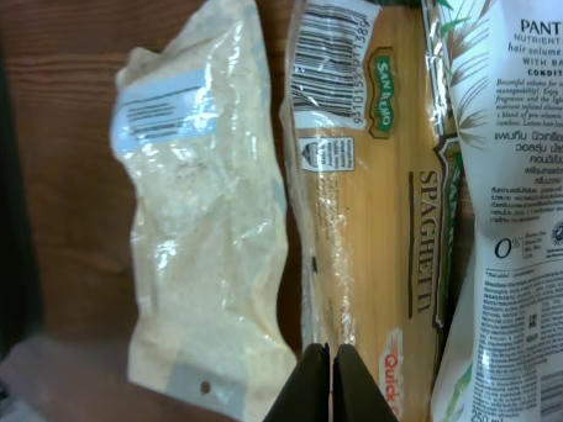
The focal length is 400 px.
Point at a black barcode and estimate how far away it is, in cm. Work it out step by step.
Location: (327, 83)
Edges: (295, 57), (359, 62)
Size in the image = √((359 − 295)² + (62 − 57)²) = 64 px
Physical size ≈ 2.1 cm
Depth = focal length × physical size ÷ size in the image = 400 × 2.1 ÷ 64 = 13.1 cm
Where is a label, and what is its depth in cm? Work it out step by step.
Location: (166, 111)
Edges: (154, 82), (167, 141)
Size in the image = √((167 − 154)² + (141 − 82)²) = 60 px
Physical size ≈ 3.2 cm
Depth = focal length × physical size ÷ size in the image = 400 × 3.2 ÷ 60 = 21.3 cm
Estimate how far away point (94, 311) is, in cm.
37.3
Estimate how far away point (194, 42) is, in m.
0.216
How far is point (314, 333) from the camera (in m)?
0.178
